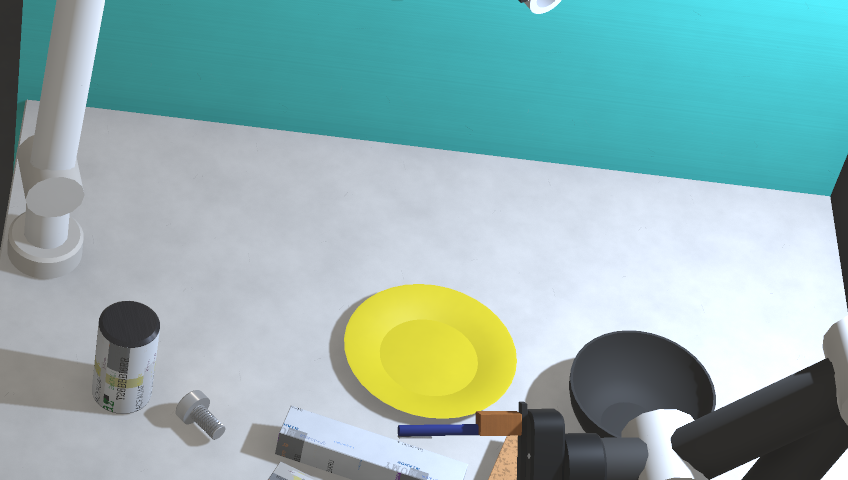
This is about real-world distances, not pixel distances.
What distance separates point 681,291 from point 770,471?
1.803ft

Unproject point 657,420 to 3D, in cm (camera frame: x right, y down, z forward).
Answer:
(23.3, 18.0, 243.3)

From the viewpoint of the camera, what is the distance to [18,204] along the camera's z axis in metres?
2.87

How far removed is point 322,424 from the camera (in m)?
2.67

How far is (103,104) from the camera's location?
2996 millimetres

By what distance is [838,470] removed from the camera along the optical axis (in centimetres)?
279.9

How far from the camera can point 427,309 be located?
9.357ft

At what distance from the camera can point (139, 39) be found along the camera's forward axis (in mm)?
2918

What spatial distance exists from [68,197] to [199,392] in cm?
26.4

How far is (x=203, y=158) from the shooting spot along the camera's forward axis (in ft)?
9.75

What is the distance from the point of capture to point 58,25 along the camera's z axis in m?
2.55

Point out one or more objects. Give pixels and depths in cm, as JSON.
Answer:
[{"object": "bowl", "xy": [635, 381], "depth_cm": 281.9}, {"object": "bolt", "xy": [199, 413], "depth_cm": 266.8}]

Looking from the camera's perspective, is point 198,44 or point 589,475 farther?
point 198,44

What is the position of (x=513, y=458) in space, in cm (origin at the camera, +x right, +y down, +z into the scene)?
(9.9, 24.2, 269.2)

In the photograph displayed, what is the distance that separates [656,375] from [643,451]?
0.41m

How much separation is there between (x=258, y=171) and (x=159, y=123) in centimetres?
14.1

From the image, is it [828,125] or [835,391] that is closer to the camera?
[835,391]

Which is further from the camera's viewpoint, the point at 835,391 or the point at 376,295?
the point at 376,295
